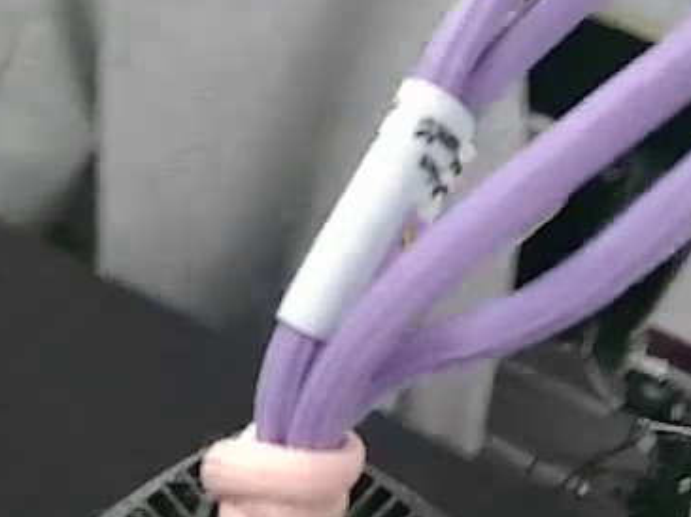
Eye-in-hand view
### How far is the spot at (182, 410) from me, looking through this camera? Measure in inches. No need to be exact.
The spot at (182, 410) sits about 19 in away.

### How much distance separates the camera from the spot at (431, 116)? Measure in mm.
Somewhere near 107 mm.

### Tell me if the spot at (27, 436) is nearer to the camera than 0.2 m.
no

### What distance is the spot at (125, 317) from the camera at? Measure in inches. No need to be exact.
Around 21 in.

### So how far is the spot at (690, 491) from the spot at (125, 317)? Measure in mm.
Looks like 1183 mm.

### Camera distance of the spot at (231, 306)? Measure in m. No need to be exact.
Approximately 0.74 m.

